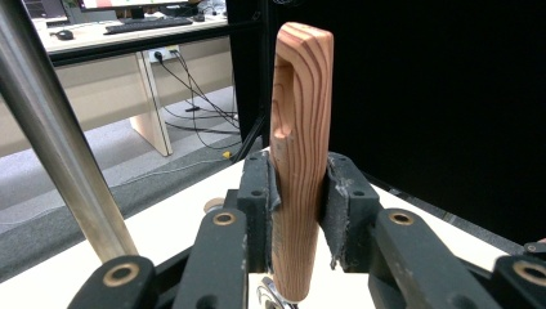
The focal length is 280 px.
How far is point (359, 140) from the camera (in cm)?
136.4
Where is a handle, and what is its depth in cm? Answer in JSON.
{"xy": [300, 129], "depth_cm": 8.2}
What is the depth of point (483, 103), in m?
0.933
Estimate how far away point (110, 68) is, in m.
1.489
